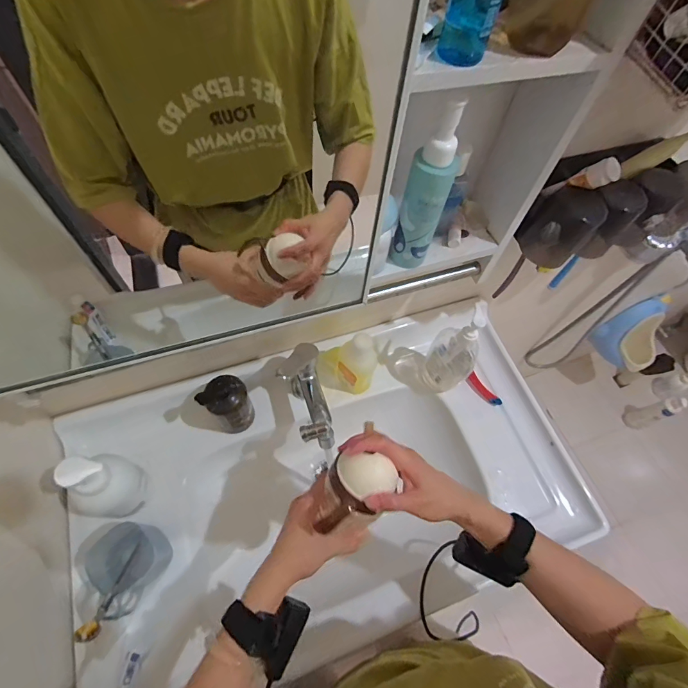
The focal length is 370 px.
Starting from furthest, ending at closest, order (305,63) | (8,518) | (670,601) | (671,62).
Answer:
(670,601) > (305,63) > (8,518) > (671,62)

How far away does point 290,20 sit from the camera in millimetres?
519

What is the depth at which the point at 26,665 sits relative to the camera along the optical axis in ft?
1.446

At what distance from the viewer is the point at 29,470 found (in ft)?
1.704

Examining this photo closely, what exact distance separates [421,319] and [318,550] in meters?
0.468

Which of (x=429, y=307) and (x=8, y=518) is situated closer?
(x=8, y=518)

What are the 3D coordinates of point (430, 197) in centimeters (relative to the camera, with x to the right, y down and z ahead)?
(8.3, -14.0, 35.8)

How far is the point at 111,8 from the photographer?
1.494ft

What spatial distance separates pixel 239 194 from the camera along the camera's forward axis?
0.671 meters

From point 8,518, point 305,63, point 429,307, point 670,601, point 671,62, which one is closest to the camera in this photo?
point 671,62

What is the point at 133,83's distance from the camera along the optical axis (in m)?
0.511

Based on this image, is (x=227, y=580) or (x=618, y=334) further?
(x=618, y=334)

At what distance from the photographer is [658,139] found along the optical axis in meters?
0.542

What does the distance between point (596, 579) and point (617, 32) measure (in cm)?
48.2

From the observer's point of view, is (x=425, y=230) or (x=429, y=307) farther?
(x=429, y=307)

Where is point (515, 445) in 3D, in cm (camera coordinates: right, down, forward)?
(31.6, 18.6, 68.6)

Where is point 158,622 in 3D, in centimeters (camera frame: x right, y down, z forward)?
(-26.3, 39.5, 53.1)

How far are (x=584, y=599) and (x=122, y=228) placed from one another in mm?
783

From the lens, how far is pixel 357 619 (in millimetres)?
547

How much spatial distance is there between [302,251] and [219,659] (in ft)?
1.546

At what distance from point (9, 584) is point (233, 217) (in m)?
0.619

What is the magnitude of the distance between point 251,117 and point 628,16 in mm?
485

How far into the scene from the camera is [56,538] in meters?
0.531
